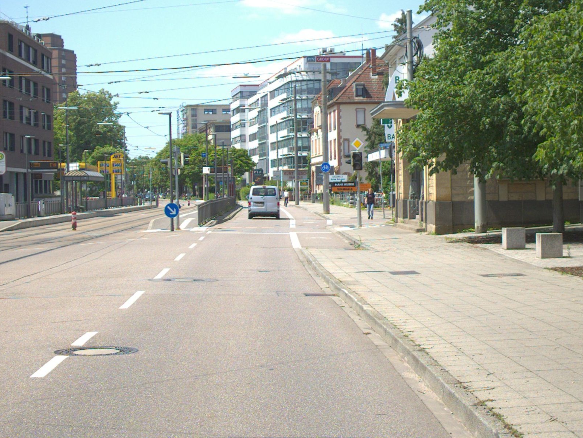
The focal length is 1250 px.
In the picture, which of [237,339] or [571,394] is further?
[237,339]

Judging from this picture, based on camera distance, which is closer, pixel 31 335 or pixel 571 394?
pixel 571 394

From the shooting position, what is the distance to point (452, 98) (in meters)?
32.2

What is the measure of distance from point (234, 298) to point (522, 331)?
6.84 meters

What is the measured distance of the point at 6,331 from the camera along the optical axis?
14265 mm

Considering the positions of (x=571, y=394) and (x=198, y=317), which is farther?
(x=198, y=317)

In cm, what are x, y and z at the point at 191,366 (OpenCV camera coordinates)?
(-90, 130, 1113)

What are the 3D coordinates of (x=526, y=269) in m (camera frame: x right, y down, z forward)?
(4.31, 0.91, 22.95)

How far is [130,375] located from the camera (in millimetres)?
10507

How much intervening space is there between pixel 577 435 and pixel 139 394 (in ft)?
11.8

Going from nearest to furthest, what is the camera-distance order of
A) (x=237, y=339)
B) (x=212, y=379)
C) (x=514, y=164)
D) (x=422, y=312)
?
(x=212, y=379), (x=237, y=339), (x=422, y=312), (x=514, y=164)

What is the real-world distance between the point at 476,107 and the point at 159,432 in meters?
26.0

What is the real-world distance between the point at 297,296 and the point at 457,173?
68.5ft

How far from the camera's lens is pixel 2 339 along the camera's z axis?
13286 mm

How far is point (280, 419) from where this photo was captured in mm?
8590

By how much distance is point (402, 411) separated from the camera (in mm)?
8841

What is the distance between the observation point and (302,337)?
44.3ft

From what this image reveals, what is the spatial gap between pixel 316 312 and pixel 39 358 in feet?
18.5

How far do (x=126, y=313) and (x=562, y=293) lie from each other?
587 cm

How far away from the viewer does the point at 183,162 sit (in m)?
51.2

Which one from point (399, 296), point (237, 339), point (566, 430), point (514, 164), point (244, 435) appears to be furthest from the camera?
point (514, 164)

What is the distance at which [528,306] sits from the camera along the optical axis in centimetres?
1539

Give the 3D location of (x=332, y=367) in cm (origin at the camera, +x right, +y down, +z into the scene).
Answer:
(37, 132, 1118)
